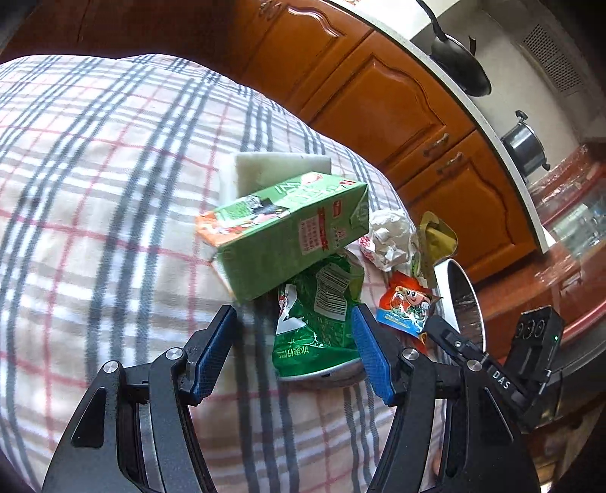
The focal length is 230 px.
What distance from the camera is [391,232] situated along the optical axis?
0.20 metres

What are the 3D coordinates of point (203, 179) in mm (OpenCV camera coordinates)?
(-63, -49, 154)

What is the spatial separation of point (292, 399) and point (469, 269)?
0.83 metres

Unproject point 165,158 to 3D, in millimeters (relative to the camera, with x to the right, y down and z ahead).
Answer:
(-91, -65, 142)

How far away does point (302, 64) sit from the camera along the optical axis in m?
0.68

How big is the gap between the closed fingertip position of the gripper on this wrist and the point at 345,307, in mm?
33

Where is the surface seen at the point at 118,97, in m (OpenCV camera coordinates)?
(-0.160, -0.140, 0.136)

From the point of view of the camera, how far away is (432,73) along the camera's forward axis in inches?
18.04

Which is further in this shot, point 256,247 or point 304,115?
point 304,115

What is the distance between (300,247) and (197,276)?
2.38 inches

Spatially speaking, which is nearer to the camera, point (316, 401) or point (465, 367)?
point (465, 367)

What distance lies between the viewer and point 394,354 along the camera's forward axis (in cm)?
7.7

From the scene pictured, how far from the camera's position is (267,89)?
809 millimetres

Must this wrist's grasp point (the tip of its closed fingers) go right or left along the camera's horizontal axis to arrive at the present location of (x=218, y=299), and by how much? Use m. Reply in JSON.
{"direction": "left", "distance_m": 0.040}

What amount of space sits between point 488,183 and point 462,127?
0.19m

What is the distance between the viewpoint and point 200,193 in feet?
0.48

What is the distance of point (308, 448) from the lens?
10.3 cm

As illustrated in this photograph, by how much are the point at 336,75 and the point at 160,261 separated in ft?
2.74

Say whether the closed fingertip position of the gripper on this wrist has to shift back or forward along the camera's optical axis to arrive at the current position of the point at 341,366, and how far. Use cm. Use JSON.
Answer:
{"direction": "back", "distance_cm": 2.3}

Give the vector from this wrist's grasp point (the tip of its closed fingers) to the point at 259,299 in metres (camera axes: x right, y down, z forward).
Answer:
(-0.019, -0.005, 0.008)

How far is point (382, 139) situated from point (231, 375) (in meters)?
0.78

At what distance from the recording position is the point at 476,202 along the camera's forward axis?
22.09 inches

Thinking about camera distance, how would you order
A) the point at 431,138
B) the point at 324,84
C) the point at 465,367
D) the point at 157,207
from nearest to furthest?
the point at 465,367 < the point at 157,207 < the point at 431,138 < the point at 324,84

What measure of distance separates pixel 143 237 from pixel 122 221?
17 mm

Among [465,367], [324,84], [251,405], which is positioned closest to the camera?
[465,367]

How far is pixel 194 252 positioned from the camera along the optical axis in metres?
0.13

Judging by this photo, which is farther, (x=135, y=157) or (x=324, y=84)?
(x=324, y=84)
